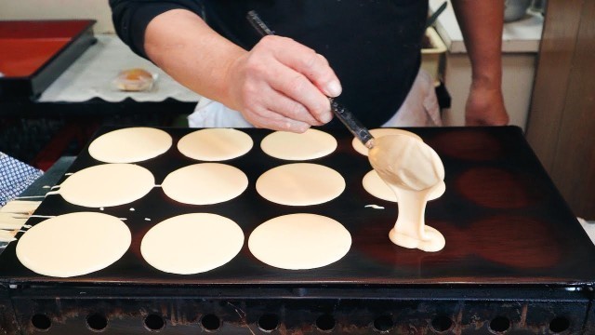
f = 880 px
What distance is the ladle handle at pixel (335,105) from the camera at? 37.4 in
